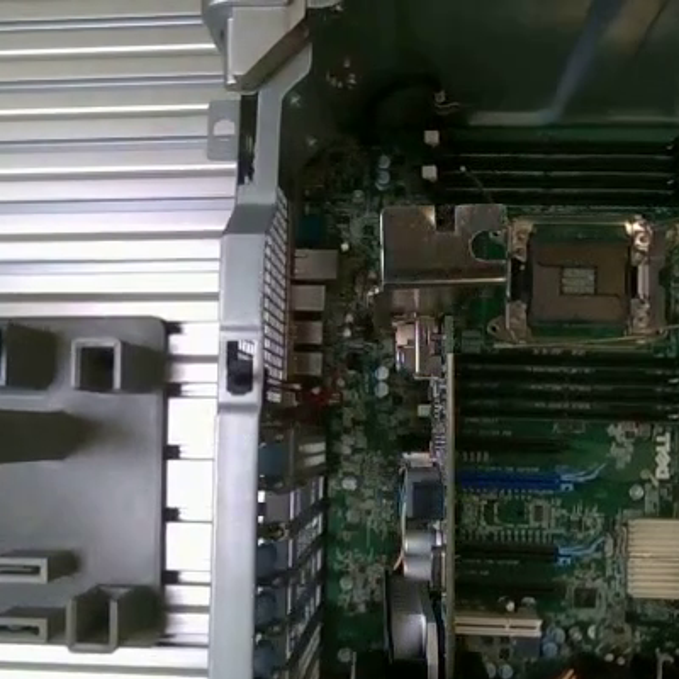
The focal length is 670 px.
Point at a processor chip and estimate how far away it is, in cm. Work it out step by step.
Location: (579, 279)
Edge pixels: (532, 279), (628, 285)
Apparent span = √((628 − 532)² + (285 − 279)²) = 96 px
True span ≈ 5.5 cm
Distance from the camera = focal length × true span ÷ apparent span = 670 × 5.5 ÷ 96 = 38.4 cm
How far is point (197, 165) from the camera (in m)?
0.424
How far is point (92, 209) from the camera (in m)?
0.429
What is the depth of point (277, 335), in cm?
28.4
